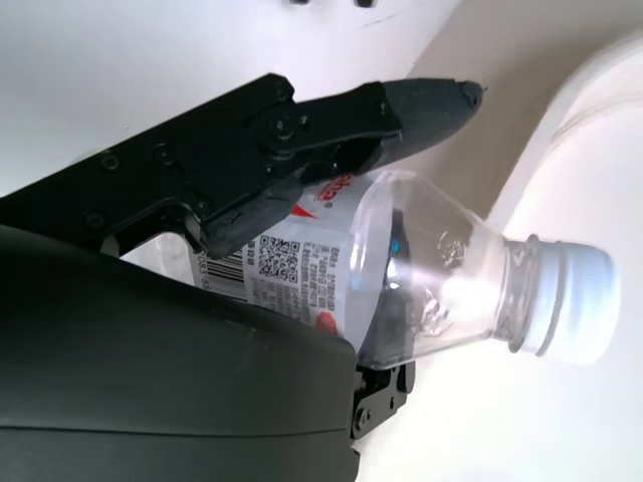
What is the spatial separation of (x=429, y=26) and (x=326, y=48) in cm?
35.8

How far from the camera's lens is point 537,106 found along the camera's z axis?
869mm

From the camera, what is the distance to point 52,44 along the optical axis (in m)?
0.226

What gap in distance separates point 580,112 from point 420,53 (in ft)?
1.137

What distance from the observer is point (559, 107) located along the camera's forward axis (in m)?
0.766

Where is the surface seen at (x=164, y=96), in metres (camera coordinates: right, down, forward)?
(-0.130, -0.114, 0.307)

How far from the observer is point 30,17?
0.211 meters

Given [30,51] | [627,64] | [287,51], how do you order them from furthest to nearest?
1. [627,64]
2. [287,51]
3. [30,51]

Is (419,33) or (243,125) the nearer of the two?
(243,125)

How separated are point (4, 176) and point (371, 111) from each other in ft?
0.853

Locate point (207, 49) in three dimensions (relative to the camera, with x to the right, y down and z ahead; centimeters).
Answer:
(-10.0, -15.7, 32.1)

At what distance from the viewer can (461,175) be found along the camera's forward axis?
85.2cm

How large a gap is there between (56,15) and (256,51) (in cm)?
17.8

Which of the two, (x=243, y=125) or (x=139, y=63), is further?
(x=139, y=63)

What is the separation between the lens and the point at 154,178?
70 millimetres

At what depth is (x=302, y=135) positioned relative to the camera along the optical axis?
3.18 inches

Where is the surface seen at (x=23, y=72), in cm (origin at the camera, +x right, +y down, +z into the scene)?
(-17.3, -9.6, 22.1)

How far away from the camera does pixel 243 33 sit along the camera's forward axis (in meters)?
0.344

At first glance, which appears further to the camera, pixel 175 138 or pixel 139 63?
pixel 139 63

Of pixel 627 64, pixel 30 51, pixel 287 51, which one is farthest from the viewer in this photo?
pixel 627 64

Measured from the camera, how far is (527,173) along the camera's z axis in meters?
0.774

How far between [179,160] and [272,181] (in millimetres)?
18

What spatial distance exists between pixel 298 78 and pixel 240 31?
11.7cm
